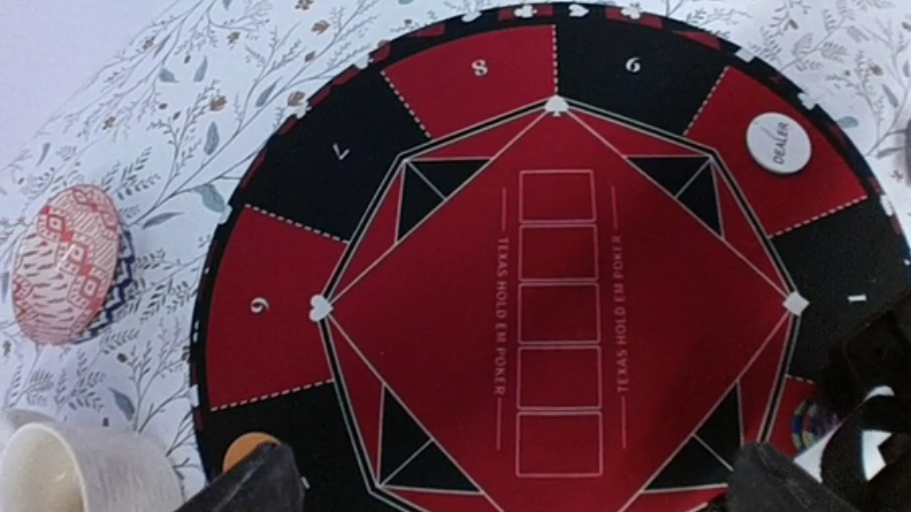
Prompt: With one ping from a sonar on the camera, would it pick up the echo off the white cup before the one off the white disc?
Response: yes

Prompt: Suppose the white cup and the white disc trade spots. Would the white cup then be the one farther left in the image?
Response: no

Prompt: Right or left: which direction should I push the white cup to widen its gap from the photo's centre line?
Response: left

Prompt: If a lamp at the camera lit two equally pale objects, which would get less light, the white disc or the white cup?
Response: the white disc

Prompt: Which vertical rule-of-thirds line is the white disc nearer to: left or right?
Response: right

